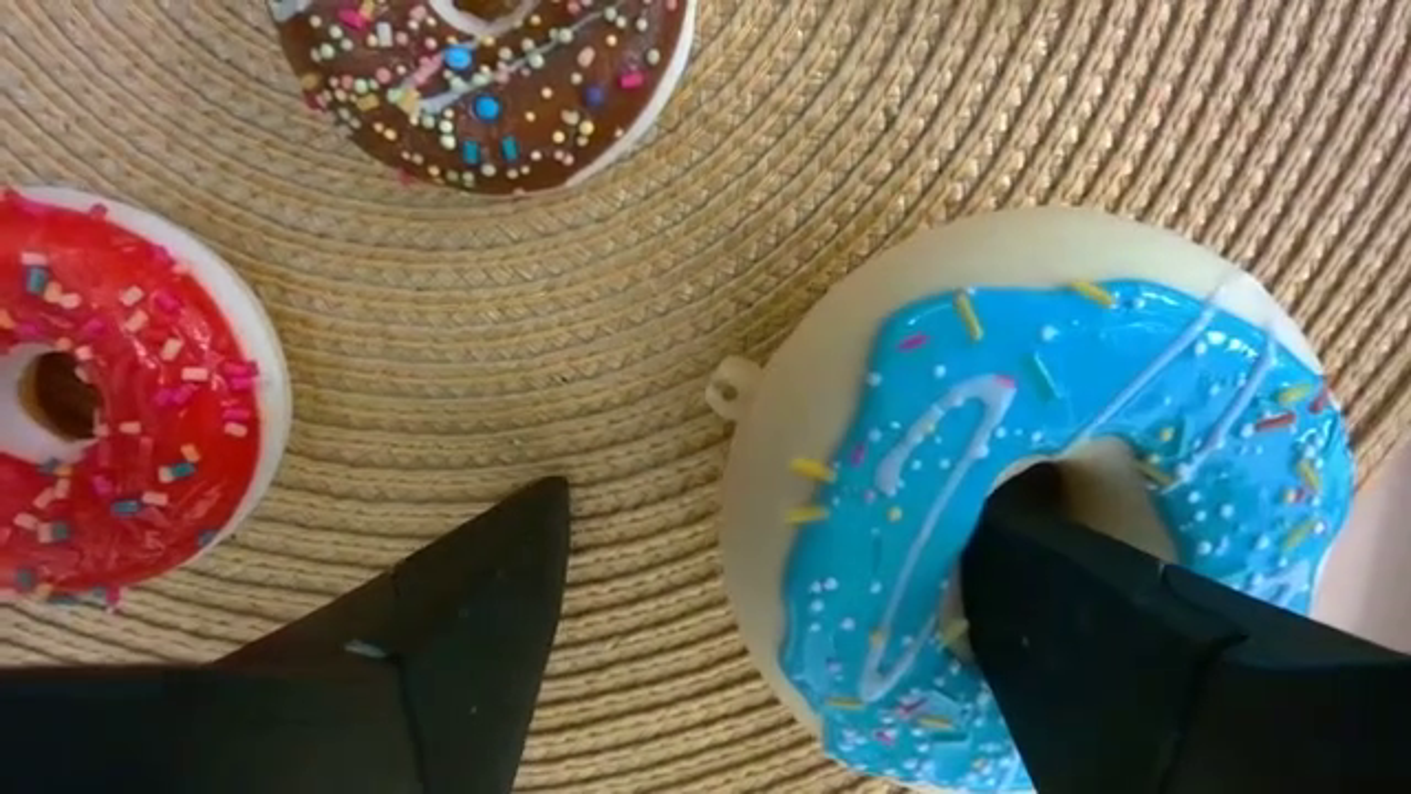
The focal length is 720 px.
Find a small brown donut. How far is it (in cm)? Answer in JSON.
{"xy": [497, 95], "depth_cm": 7.9}
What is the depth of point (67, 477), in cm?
8.5
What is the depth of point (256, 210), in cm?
9.5
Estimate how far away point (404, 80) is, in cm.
7.7
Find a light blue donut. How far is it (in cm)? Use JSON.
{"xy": [1017, 373], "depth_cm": 7.8}
